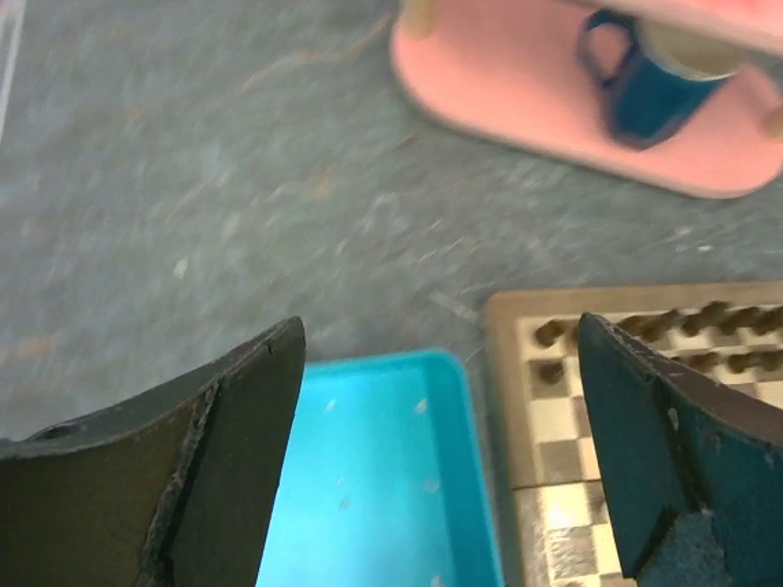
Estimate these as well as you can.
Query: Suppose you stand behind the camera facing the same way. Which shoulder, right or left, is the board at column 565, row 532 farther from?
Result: Left
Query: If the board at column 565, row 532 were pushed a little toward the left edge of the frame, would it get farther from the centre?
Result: No
